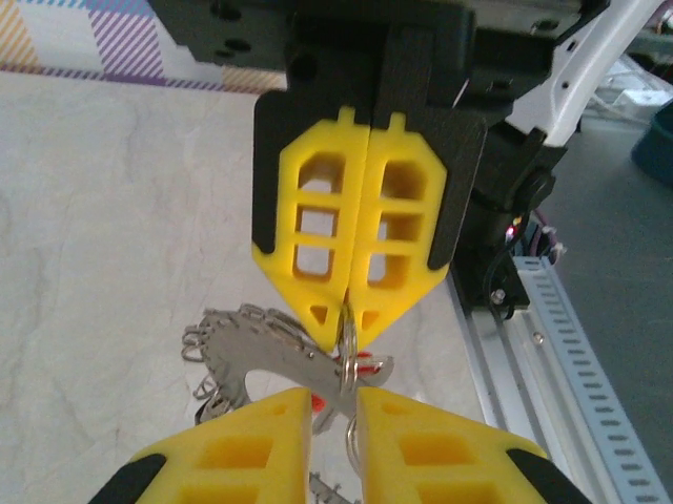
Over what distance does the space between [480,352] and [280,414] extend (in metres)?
0.33

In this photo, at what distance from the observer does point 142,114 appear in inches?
21.31

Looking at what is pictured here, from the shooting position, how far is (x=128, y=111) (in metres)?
0.54

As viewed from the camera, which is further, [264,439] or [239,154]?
[239,154]

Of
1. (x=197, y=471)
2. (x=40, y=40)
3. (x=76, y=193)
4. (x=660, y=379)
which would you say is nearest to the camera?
(x=197, y=471)

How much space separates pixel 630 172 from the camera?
59.5 centimetres

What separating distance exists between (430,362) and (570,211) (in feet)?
1.01

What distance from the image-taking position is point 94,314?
348 millimetres

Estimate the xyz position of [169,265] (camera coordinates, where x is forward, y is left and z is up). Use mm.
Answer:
(391, 153, -11)

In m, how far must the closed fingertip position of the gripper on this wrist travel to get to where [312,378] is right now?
0.03

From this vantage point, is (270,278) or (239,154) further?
(239,154)

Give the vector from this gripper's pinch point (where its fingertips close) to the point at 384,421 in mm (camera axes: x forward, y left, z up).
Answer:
(-19, -9, 5)

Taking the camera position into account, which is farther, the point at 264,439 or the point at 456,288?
the point at 456,288

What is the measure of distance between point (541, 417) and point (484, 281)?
0.13 m

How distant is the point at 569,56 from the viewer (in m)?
0.31

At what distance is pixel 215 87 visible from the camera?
0.64 metres

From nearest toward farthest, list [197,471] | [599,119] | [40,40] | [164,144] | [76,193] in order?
[197,471]
[76,193]
[164,144]
[40,40]
[599,119]

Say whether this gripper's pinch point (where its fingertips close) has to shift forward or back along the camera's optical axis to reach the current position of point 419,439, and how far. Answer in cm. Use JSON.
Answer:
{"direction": "back", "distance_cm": 2.1}

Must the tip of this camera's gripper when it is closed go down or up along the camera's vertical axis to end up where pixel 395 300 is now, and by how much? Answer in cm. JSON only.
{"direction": "up", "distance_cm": 2.3}

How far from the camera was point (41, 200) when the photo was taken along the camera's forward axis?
423mm

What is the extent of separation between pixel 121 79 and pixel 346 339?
2.229ft

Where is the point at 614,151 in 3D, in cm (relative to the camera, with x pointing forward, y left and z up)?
(62.8, -43.7, 15.6)

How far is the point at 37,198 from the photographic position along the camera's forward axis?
1.388 ft

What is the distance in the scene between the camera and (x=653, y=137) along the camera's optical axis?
0.58 m

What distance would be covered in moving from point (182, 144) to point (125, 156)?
6.7cm

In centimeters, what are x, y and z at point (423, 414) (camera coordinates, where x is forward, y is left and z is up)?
(7.6, -1.7, -3.0)

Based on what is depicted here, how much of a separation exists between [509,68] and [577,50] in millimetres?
262
